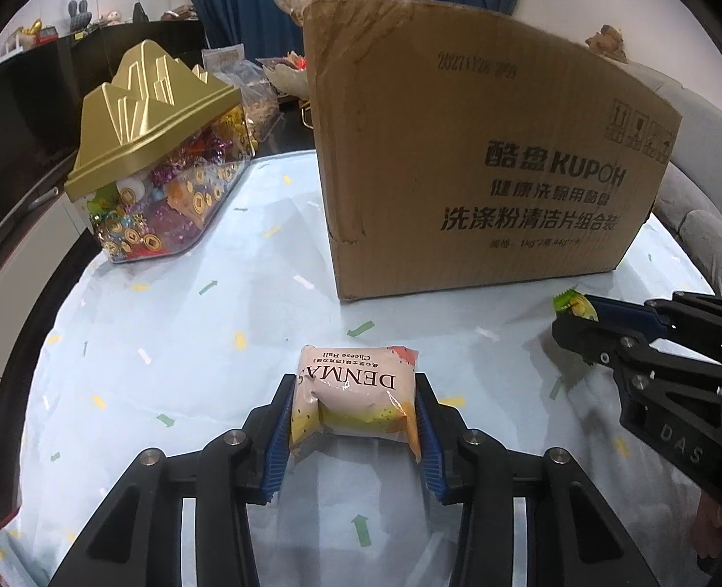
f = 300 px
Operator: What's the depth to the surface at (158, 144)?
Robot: Depth: 15.0 cm.
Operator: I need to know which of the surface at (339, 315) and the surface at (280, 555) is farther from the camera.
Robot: Farther: the surface at (339, 315)
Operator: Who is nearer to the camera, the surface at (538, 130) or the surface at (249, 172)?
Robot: The surface at (538, 130) is closer.
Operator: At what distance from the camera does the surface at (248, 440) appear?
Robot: 7.1 cm from the camera.
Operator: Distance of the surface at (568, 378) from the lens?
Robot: I'd say 13.1 cm.
